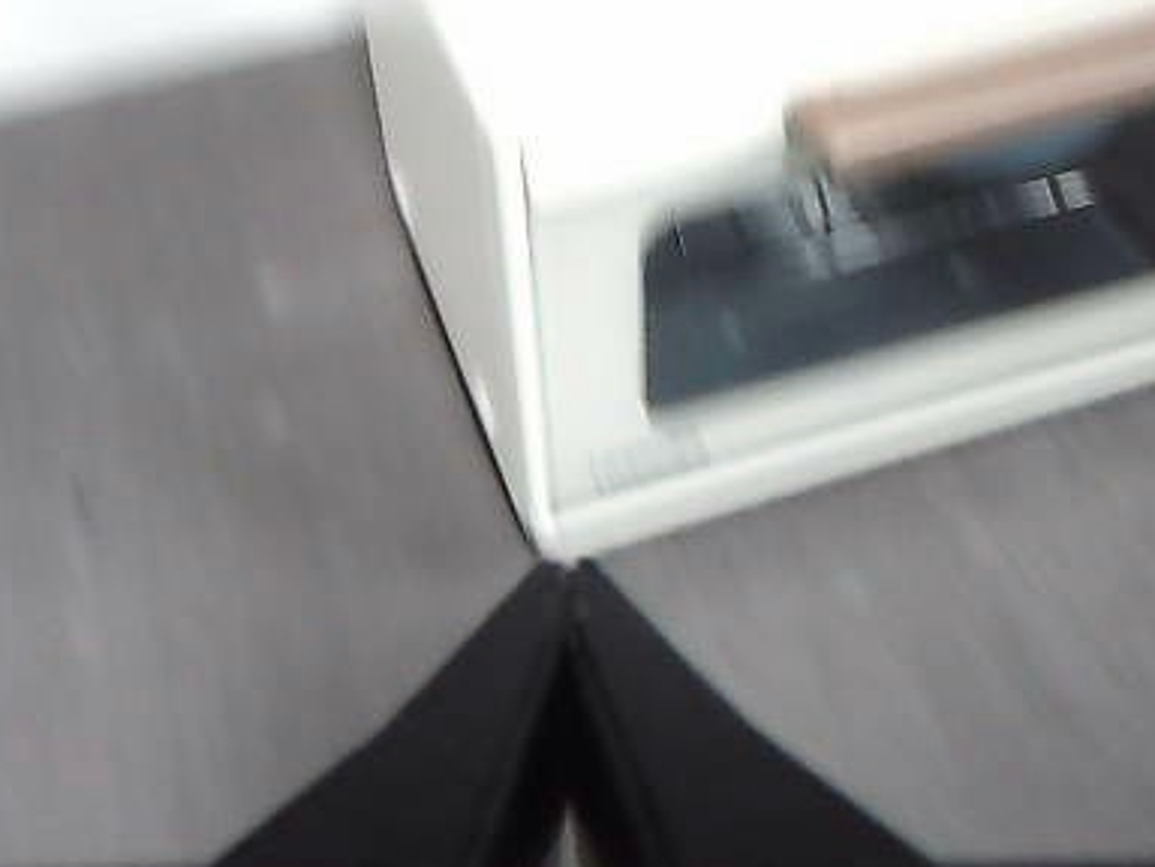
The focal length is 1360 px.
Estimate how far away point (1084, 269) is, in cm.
49.0
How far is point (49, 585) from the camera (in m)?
0.492
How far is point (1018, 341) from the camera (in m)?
0.496
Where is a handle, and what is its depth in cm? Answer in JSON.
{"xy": [897, 124], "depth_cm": 36.0}
